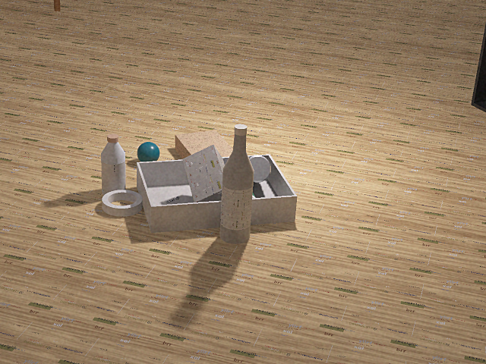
distance camera the ball at (148, 152)
In feet, please. Round it. Digits only.
8

Find the depth of the bottle at (237, 192). In feet, please. Round it. Digits only.
7

What's the camera depth reading for the box at (205, 174)? In feet, please. Round it. Digits only.
7

How far into the scene is the spot at (254, 148), counting from the camera? In feet, please. Round it. Digits only.
9

How far is the spot at (163, 189) from where the picture was taken? In feet, please. Round it. Digits only.
8

what depth is the spot at (222, 225) at
In feet, please. Round it. Digits only.
7

Depth estimate for the spot at (204, 226), please. In feet, please. Round it. Digits only.
7

